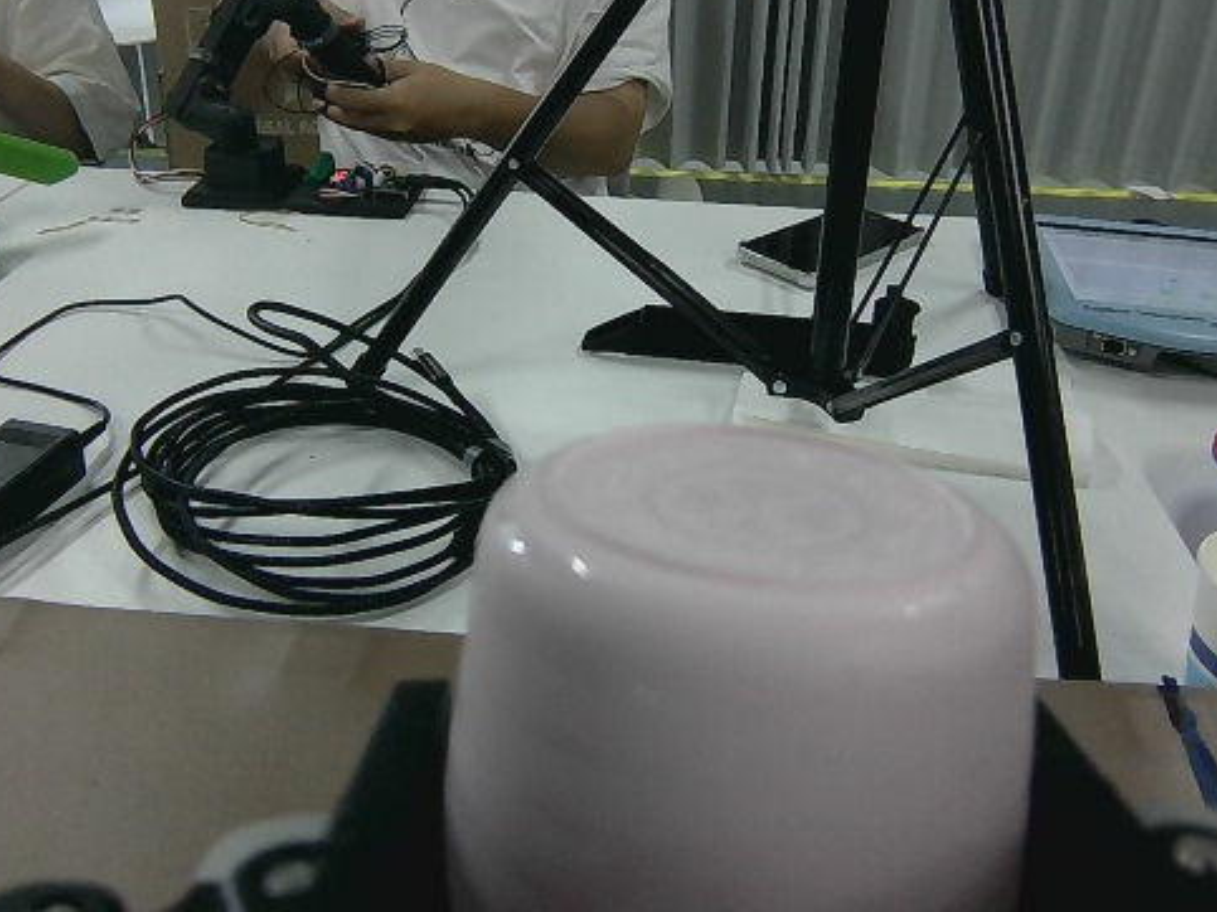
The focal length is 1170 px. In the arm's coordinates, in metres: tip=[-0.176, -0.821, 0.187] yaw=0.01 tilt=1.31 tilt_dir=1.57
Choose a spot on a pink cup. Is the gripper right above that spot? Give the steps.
Pink cup: pixel (739, 673)
Going straight down, the gripper lands at: (703, 729)
Error right in the image ≈ -0.002 m
Error up in the image ≈ -0.045 m (measured parallel to the ground, though from here the point appears above the landing spot)
Image right, in the arm's axes = (cos(yaw), sin(yaw)) = (cos(0.01), sin(0.01)) = (1.000, 0.010)
Image up, in the arm's axes = (-sin(yaw), cos(yaw)) = (-0.010, 1.000)
Move = error right × image right + error up × image up = -0.002 × (1.000, 0.010) + (-0.045) × (-0.010, 1.000) = (-0.002, -0.045) m
Goal = tip + move = (-0.176, -0.821) + (-0.002, -0.045) = (-0.178, -0.866) m
Distance to move = √((-0.002)² + (-0.045)²) = 0.045 m
Lined up (within 0.02 m)? 0.045 ≥ 0.02, so no
